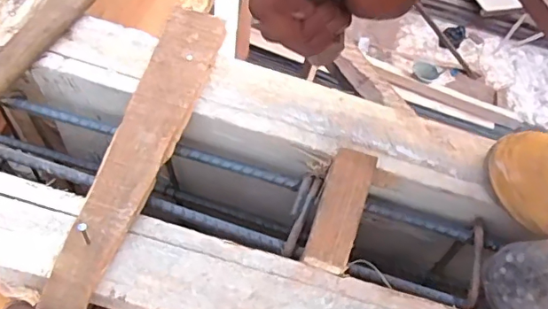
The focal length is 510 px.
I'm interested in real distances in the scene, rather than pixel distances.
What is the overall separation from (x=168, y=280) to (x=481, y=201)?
0.891ft

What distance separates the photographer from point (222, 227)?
43.7 centimetres

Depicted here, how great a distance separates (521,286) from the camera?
376 millimetres

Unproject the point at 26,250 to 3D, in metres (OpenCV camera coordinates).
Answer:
(-0.190, 0.073, 0.371)

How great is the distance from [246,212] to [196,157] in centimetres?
13.3

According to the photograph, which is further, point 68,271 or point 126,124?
point 126,124

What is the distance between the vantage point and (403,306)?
38.7 centimetres

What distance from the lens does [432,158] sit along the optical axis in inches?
18.16

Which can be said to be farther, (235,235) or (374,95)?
(374,95)

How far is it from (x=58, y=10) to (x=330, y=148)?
27.8cm

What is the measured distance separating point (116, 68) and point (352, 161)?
23.1cm

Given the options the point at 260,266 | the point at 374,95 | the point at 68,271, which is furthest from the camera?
the point at 374,95

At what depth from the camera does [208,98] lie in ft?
1.502

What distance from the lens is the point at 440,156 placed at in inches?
18.30

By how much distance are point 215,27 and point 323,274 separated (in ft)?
0.815

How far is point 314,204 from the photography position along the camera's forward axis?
0.444 meters

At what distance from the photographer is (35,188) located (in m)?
0.397

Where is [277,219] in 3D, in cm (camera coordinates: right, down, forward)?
(0.4, 7.4, 57.4)

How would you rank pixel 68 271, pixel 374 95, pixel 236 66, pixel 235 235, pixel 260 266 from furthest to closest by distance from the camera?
pixel 374 95
pixel 236 66
pixel 235 235
pixel 260 266
pixel 68 271

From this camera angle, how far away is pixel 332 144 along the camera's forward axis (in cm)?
45.0

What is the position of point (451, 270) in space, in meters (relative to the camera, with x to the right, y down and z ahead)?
(0.199, 0.131, 0.577)

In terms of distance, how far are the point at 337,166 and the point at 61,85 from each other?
268 millimetres
